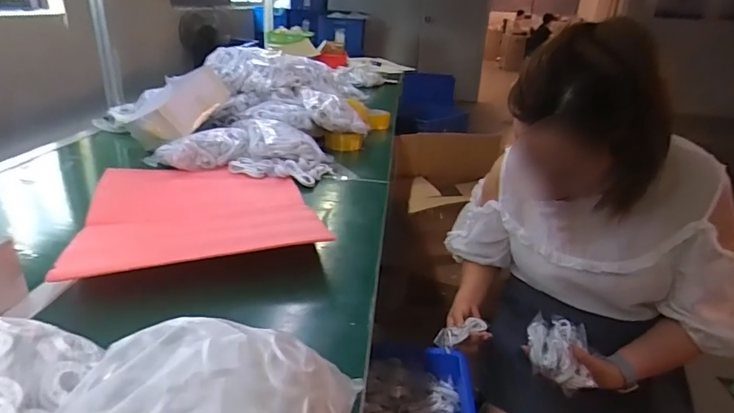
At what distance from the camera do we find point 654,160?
2.064ft

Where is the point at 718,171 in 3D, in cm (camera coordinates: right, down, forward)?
(51.1, -5.1, 67.4)

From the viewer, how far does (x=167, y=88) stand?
130.8 cm

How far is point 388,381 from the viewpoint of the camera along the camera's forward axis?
981mm

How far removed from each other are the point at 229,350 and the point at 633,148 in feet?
1.898

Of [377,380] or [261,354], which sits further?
[377,380]

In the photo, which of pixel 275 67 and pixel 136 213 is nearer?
pixel 136 213

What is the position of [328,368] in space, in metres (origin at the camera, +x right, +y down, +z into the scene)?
(-0.040, 0.168, 0.480)

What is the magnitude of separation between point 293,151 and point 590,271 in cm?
70.1

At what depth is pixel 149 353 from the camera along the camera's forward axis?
1.423 feet

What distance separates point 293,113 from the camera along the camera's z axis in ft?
4.039

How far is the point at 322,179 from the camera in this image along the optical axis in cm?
114.8

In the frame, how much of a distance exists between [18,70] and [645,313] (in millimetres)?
2692

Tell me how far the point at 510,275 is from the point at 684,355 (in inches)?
13.60

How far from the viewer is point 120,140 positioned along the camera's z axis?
1.554 metres

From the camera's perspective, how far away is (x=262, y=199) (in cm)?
94.9

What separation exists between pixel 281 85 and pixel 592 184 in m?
0.890

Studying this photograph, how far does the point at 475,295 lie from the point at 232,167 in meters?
0.623

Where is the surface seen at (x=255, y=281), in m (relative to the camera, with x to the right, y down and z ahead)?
(-0.209, 0.141, 0.864)

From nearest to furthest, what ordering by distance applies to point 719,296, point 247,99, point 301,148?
point 719,296 → point 301,148 → point 247,99

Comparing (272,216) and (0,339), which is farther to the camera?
(272,216)

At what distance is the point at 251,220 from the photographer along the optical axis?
852mm

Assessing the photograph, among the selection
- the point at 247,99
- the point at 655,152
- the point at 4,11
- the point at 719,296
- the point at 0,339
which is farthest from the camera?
the point at 4,11
